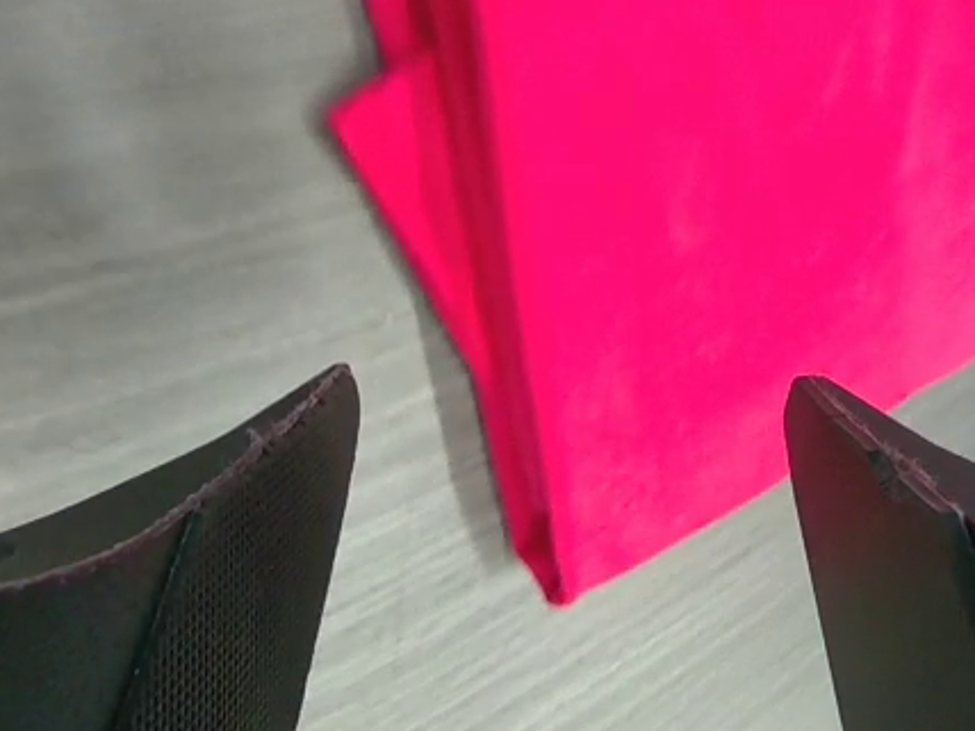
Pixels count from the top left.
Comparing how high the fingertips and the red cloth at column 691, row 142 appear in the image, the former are lower.
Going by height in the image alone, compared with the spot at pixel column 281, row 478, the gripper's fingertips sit higher.
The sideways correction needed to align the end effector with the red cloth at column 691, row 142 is 1 in to the right.
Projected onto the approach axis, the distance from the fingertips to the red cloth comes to 4 in.
